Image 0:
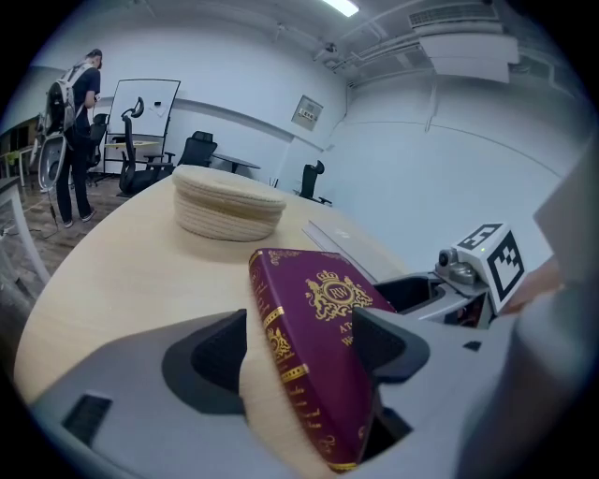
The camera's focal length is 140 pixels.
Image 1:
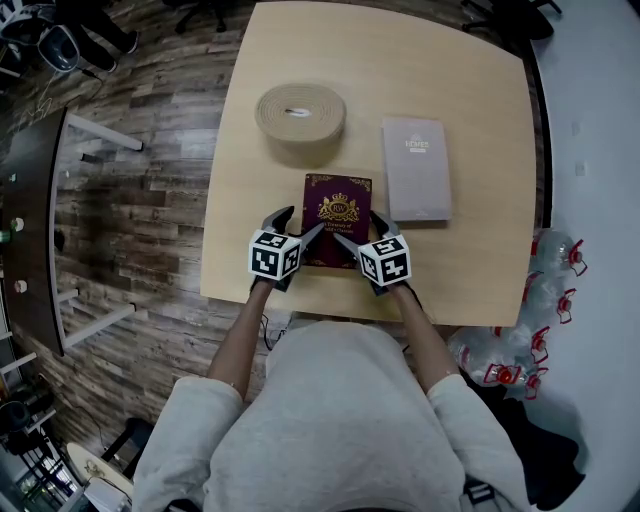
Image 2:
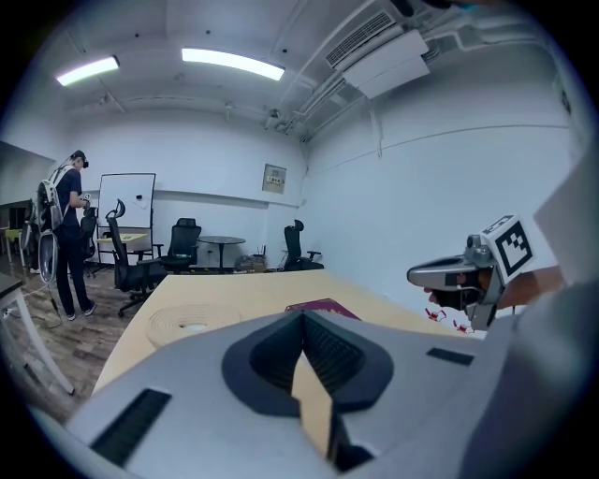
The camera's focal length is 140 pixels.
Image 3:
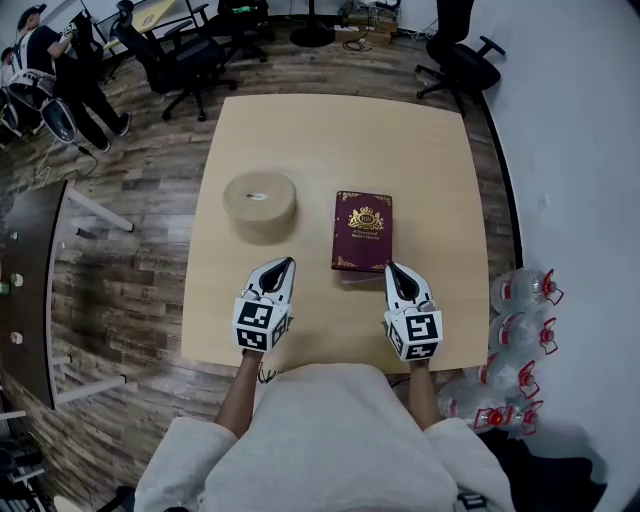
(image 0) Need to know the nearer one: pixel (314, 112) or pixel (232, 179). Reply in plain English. Of pixel (314, 112) and pixel (232, 179), the camera is closer to pixel (232, 179).
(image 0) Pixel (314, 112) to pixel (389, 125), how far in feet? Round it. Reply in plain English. Pixel (389, 125) lies at a distance from pixel (314, 112) of about 4 feet.
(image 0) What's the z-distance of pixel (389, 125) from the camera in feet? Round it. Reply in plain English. Pixel (389, 125) is at a depth of 5 feet.
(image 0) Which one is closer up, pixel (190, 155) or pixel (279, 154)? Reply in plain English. In the comparison between pixel (190, 155) and pixel (279, 154), the closer to the camera is pixel (190, 155).
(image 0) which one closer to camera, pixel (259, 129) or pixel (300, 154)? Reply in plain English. For pixel (259, 129) versus pixel (300, 154), closer to the camera is pixel (259, 129).
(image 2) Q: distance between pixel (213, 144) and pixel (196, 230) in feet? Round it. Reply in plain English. Straight-line distance, pixel (213, 144) to pixel (196, 230): 5 feet.
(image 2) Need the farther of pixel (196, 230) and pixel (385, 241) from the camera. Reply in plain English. Between pixel (196, 230) and pixel (385, 241), the more distant from the lens is pixel (196, 230).
